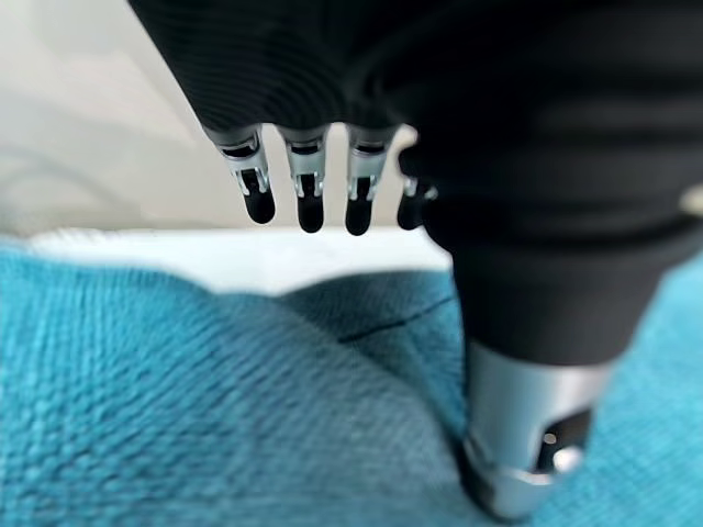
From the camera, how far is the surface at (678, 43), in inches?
~1.5 in
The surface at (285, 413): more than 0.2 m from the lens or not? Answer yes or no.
No
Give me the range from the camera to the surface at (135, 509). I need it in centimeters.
~7.5 cm
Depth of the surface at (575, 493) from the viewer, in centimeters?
~10.1 cm
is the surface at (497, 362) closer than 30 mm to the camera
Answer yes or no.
No
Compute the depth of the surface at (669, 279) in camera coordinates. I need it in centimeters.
~17.7 cm
